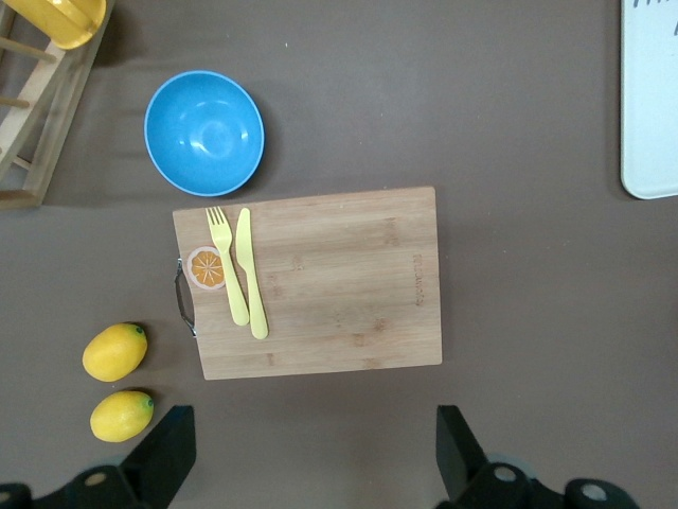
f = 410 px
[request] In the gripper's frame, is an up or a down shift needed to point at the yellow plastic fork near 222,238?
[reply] Up.
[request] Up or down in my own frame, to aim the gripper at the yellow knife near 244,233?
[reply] Up.
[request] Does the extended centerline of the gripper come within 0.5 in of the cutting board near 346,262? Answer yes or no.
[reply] No.
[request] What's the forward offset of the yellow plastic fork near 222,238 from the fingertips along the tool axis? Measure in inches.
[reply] 14.1 in.
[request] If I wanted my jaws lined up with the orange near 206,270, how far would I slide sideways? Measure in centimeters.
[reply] 16.7 cm to the left.
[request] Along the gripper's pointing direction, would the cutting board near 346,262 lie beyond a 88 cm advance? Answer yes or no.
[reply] No.
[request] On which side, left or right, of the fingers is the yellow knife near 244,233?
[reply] Left.
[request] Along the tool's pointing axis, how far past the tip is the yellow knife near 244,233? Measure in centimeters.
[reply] 36.0 cm.
